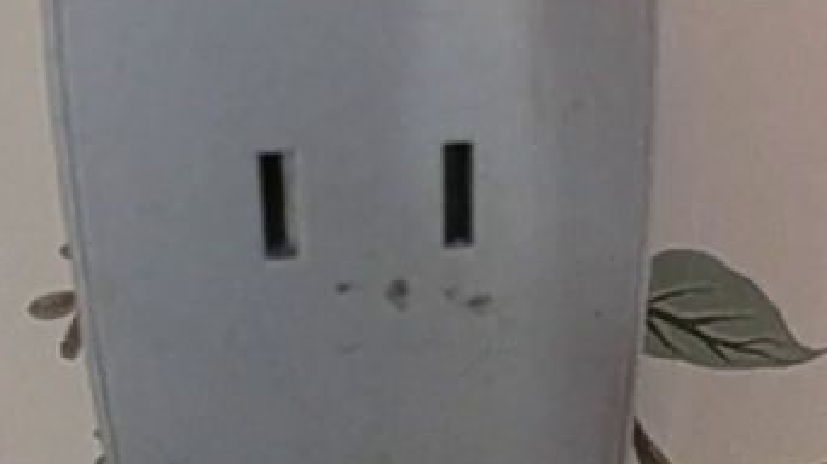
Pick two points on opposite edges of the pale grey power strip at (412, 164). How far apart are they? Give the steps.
Actual size ≈ 4.2 cm
Edges: (66, 164), (646, 164)
Apparent size = 646 − 66 = 580 px
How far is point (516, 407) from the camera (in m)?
0.063
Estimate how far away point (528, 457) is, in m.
0.064
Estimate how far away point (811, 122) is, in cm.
8.8
